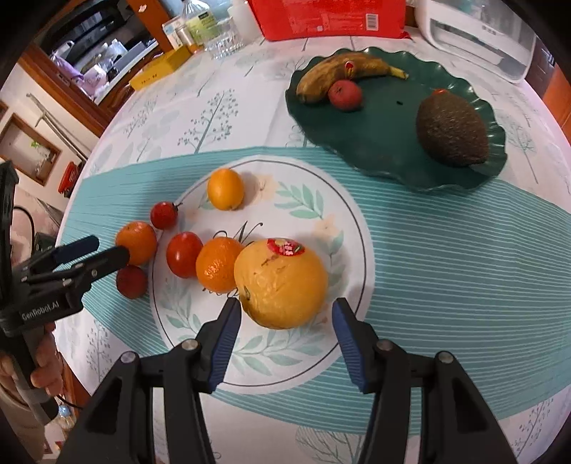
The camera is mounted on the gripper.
After rotating the image 180 degrees, is the avocado on the left or right of the large yellow orange at column 280, row 277? Left
With columns numbered from the left edge, is the column shift that would bring the avocado to the centre negative or positive? Negative
Suppose a leash fixed at the camera lets a toy go as far as the large yellow orange at column 280, row 277 at most. Could the toy get to the smaller tomato at column 183, row 248? No
If someone said the large yellow orange at column 280, row 277 is farther from the camera than the smaller tomato at column 183, row 248, would they be right or wrong? Wrong
To reach the large yellow orange at column 280, row 277 starting at the smaller tomato at column 183, row 248, which would be the wrong way to move in the image, right or left? Left
If the photo is revealed on screen with an upward wipe, which of the smaller tomato at column 183, row 248 or the avocado shows up first? The smaller tomato
